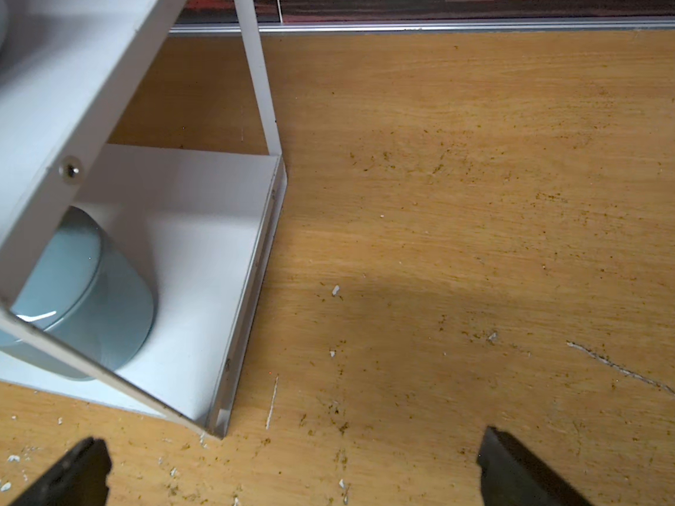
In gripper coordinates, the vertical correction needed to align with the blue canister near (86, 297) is 0.03 meters down.
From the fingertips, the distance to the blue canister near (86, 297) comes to 0.14 meters.
